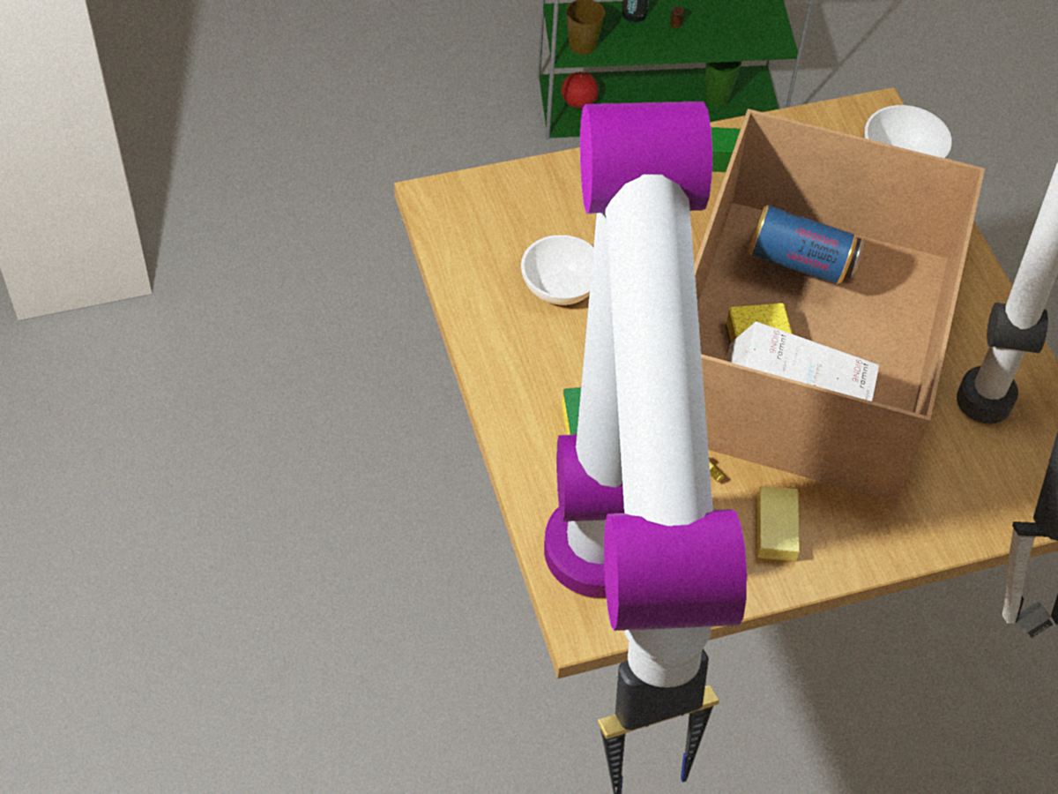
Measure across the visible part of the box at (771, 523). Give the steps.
True size ≈ 4.7 cm
Endpoints: (757, 523), (798, 523)
Apparent size = 798 − 757 = 41 px
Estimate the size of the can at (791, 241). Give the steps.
True size ≈ 12.2 cm
Endpoints: (755, 229), (850, 260)
Apparent size = √((850 − 755)² + (260 − 229)²) = 100 px
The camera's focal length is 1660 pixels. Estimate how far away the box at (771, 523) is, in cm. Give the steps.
Distance from the camera = focal length × true size / apparent size = 1660 × 4.7 / 41 = 190.3 cm
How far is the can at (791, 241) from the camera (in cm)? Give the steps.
Distance from the camera = focal length × true size / apparent size = 1660 × 12.2 / 100 = 202.5 cm
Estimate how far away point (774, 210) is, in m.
2.072
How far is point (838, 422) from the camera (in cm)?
187.3
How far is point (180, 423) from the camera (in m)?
3.130
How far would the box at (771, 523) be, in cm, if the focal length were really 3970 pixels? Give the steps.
Distance from the camera = focal length × true size / apparent size = 3970 × 4.7 / 41 = 455.1 cm
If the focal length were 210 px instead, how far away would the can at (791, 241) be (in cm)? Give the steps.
Distance from the camera = focal length × true size / apparent size = 210 × 12.2 / 100 = 25.6 cm
